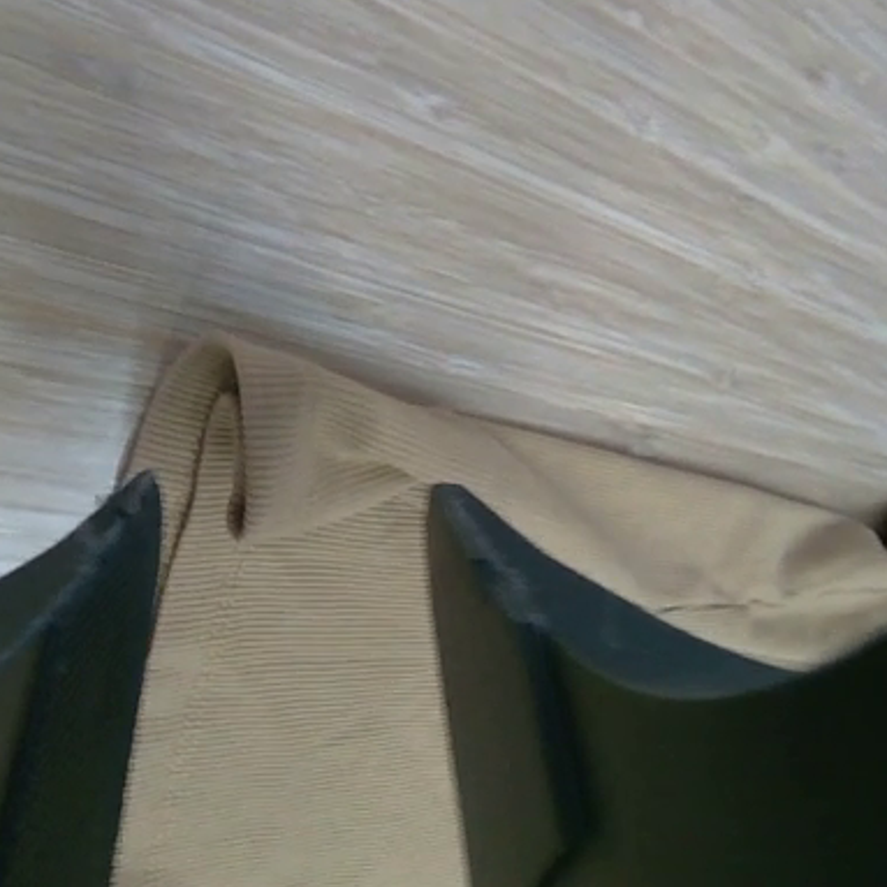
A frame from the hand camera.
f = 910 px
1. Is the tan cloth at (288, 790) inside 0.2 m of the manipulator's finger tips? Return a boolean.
True
